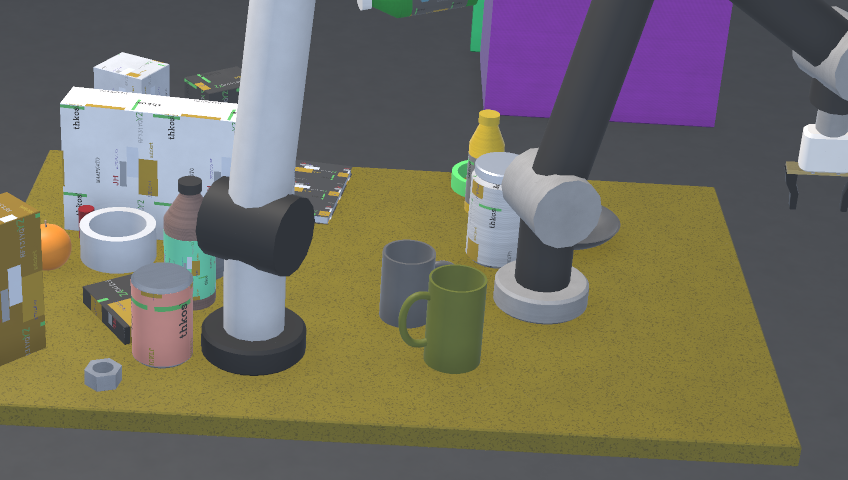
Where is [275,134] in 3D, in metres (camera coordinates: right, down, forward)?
(-0.171, -0.121, 2.001)

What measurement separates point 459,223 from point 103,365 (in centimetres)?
62.9

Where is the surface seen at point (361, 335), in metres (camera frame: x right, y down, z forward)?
(-0.079, 0.121, 2.197)

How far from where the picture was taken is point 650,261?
2424 millimetres

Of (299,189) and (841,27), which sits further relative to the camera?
(299,189)

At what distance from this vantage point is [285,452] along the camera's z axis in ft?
10.66

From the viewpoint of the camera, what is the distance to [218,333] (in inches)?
83.17

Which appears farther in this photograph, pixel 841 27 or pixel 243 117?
pixel 841 27

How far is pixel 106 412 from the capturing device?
2015mm

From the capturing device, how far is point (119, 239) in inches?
89.92

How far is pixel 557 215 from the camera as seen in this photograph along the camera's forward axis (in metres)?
2.18

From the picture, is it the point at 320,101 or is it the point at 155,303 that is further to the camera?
the point at 320,101

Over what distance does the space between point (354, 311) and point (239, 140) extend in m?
0.34

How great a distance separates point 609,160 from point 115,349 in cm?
254.7

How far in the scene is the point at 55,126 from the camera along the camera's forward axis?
4483 mm

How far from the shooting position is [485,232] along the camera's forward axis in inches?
92.55

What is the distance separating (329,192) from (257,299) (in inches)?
18.72
